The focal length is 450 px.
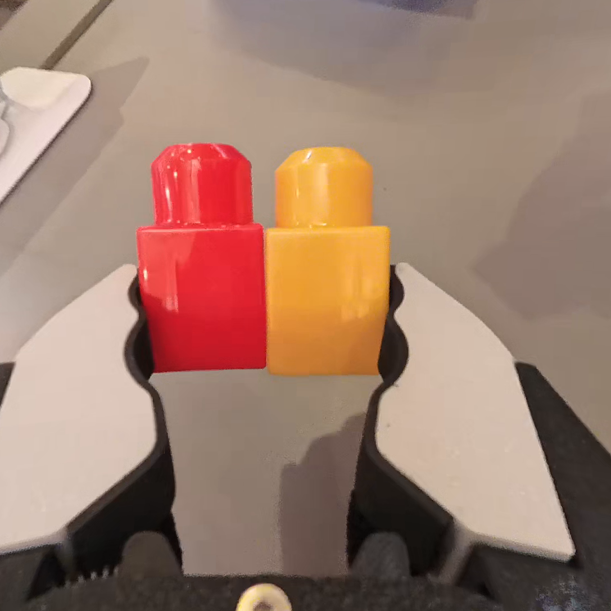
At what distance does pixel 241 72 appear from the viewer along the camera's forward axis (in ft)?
1.115

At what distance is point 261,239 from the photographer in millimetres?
113

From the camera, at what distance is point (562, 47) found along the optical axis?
26.1cm

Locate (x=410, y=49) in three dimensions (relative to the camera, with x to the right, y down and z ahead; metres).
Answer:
(0.066, -0.165, 0.296)

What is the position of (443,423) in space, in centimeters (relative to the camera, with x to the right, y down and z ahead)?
(2.3, 2.0, 7.8)

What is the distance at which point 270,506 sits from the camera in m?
0.192

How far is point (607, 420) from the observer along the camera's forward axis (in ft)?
0.573

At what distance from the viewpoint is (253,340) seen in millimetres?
118

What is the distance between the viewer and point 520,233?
0.714 feet

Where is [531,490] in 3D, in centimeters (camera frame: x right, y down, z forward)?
(3.2, 2.7, 6.9)

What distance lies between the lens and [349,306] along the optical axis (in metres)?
0.116

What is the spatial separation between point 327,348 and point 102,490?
66 mm

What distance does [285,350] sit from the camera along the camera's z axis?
0.385 ft

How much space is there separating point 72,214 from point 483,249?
27.9cm
